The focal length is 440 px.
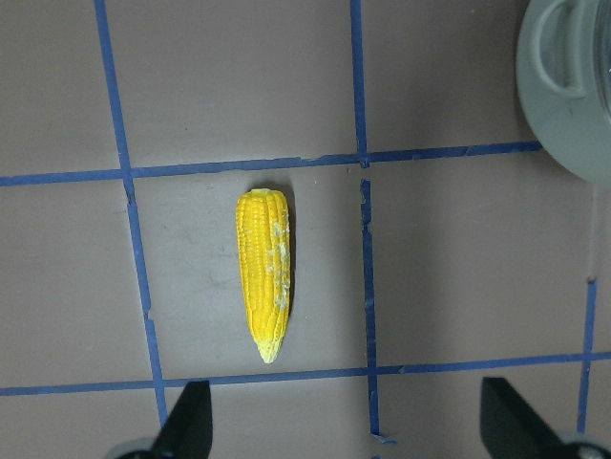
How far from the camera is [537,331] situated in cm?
48.7

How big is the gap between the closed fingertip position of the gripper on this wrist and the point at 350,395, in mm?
371

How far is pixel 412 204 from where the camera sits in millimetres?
453

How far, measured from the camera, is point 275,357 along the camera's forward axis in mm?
468

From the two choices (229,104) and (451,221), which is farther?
(451,221)

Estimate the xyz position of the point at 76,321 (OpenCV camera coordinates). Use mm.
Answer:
(-255, 102, 483)

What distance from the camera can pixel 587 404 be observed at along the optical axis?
508 mm

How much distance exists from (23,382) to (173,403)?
0.561ft

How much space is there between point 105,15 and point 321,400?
45.5 cm

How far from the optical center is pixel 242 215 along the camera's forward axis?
0.415 metres

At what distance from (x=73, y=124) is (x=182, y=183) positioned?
11.8cm

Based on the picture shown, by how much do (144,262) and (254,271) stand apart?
0.130 metres

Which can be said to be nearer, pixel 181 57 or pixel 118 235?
pixel 181 57

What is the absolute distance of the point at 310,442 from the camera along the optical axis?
520 mm

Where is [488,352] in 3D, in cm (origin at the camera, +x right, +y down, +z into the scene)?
(19.9, 13.8, 49.3)

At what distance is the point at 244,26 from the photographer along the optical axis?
0.413 meters

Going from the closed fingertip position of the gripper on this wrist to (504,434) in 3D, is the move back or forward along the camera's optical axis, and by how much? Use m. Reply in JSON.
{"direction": "back", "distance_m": 0.033}

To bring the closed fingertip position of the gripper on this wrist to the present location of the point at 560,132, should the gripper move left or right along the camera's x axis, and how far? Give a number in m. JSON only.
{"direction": "right", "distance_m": 0.194}

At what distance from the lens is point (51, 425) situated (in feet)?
1.684

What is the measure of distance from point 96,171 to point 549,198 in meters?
0.461

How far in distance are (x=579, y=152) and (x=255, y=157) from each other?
0.287m

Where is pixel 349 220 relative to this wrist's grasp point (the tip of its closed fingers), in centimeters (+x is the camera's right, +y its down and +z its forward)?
(3.0, -6.7, 29.7)

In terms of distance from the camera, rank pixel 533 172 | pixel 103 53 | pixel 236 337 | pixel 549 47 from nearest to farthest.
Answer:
1. pixel 549 47
2. pixel 103 53
3. pixel 533 172
4. pixel 236 337

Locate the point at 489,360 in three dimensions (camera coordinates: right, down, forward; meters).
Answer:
(0.201, 0.147, 0.495)

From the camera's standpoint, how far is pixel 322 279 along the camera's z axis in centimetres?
47.3

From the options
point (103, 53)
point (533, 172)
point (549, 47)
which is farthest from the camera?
point (533, 172)

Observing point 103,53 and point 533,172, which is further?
point 533,172
